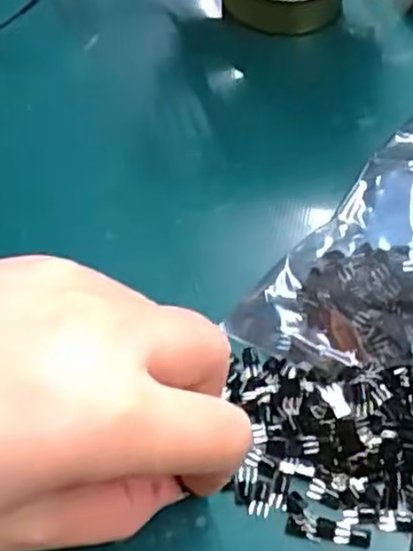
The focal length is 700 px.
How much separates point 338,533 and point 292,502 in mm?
18

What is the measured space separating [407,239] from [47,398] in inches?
7.13

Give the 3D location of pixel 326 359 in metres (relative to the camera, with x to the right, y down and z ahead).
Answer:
(0.044, 0.031, 0.253)

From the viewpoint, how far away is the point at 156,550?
22.5cm

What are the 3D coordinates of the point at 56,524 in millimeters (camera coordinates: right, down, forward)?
(-39, 65, 185)

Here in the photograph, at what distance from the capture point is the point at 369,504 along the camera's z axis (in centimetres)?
22.7

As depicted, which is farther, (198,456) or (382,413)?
(382,413)

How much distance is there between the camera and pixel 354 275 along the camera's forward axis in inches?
10.54

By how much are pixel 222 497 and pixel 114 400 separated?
3.57 inches

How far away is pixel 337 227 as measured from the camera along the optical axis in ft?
0.921

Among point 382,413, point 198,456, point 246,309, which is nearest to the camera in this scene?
point 198,456

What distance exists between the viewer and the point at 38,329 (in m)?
0.166

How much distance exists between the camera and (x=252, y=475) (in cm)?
23.4

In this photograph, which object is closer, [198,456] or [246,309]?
[198,456]

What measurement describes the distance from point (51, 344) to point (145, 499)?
0.068 meters

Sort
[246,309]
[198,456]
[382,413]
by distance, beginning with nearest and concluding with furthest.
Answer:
[198,456] → [382,413] → [246,309]

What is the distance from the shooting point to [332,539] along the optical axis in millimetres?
223

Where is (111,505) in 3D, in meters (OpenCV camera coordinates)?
(-0.026, 0.064, 0.197)

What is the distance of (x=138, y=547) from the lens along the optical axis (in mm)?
226

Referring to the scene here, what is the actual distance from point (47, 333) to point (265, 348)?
0.113 m

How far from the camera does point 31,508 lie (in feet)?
0.577

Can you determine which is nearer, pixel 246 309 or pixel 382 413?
pixel 382 413

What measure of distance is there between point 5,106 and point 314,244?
213 mm
